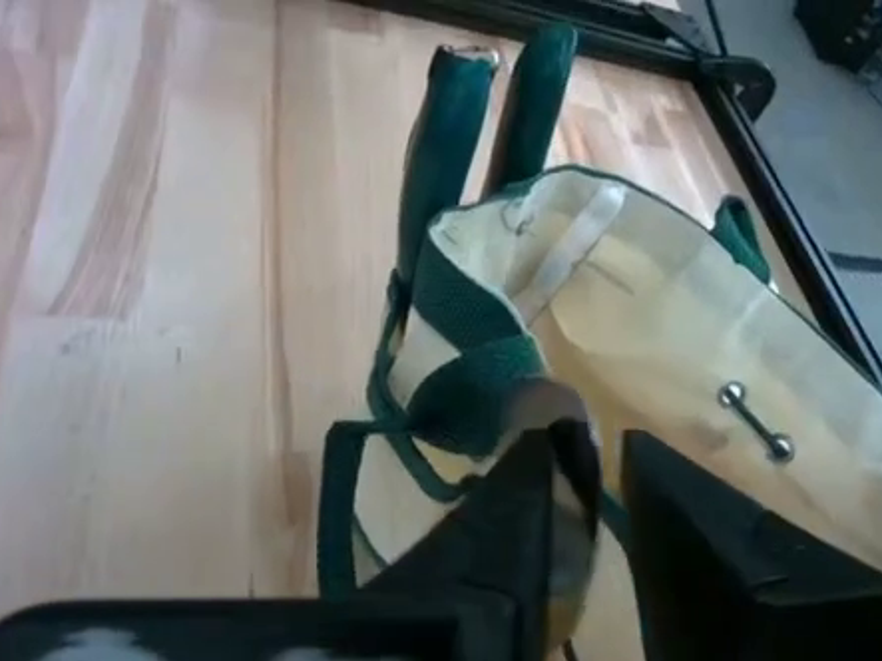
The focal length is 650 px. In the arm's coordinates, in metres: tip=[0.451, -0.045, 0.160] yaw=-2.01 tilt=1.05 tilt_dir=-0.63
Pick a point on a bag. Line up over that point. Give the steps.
Bag: at (564, 281)
Spot straight below the gripper: (598, 465)
Offset right in the image ~ 0.020 m (measured parallel to the ground, though from here the point appears left of the landing spot)
Offset up in the image ~ 0.109 m
Image right, in the arm's axes = (cos(yaw), sin(yaw)) = (cos(-2.01), sin(-2.01)) = (-0.425, -0.905)
Image up, in the arm's axes = (-sin(yaw), cos(yaw)) = (0.905, -0.425)
Move = offset right * image right + offset up * image up = 0.020 * (-0.425, -0.905) + 0.109 * (0.905, -0.425) = (0.090, -0.064) m
Target = tip + move = (0.451, -0.045) + (0.090, -0.064) = (0.541, -0.109) m
Distance to move = sqrt(0.090**2 + (-0.064)**2) = 0.110 m
Lined up already (within 0.02 m)? 0.110 >= 0.02, so no
